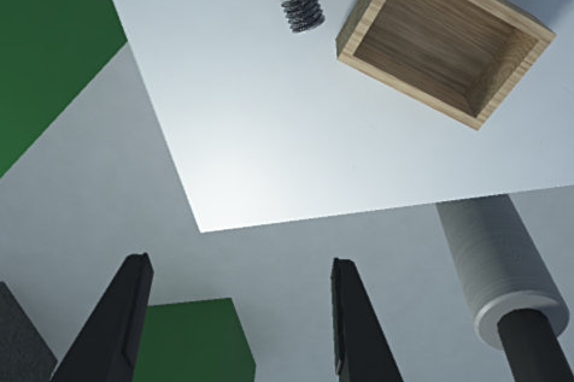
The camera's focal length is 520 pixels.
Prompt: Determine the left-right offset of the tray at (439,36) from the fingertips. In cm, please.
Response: My estimate is 12.4 cm right.

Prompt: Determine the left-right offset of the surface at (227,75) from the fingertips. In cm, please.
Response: My estimate is 3.6 cm left.

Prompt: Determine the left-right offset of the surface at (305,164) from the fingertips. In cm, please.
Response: My estimate is 3.1 cm right.

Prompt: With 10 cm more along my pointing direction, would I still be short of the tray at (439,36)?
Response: yes

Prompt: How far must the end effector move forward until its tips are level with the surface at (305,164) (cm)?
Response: 23.7 cm or so.

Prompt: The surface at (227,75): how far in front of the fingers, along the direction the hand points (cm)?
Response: Something like 26.2 cm.

